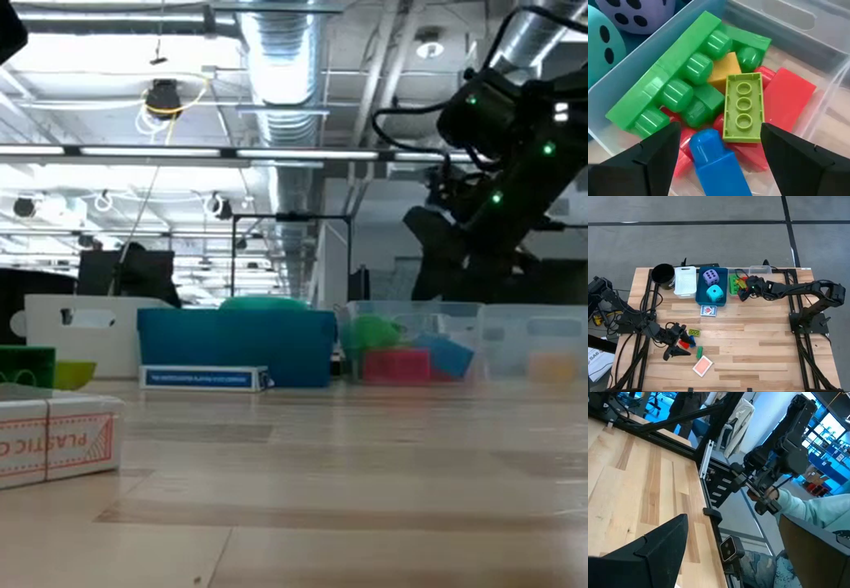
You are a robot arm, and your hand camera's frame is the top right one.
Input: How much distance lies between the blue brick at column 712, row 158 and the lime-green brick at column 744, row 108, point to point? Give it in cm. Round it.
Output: Approximately 5 centimeters
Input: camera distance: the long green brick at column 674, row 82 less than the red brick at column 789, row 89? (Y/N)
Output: Y
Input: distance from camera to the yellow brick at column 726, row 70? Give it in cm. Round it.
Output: Approximately 18 centimeters
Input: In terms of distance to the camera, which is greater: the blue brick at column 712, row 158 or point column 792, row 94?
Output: Point column 792, row 94
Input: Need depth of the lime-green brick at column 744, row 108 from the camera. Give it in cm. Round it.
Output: Approximately 16 centimeters
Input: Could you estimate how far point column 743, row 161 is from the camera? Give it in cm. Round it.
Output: Approximately 16 centimeters
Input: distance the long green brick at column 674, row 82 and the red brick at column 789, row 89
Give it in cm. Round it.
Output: Approximately 11 centimeters
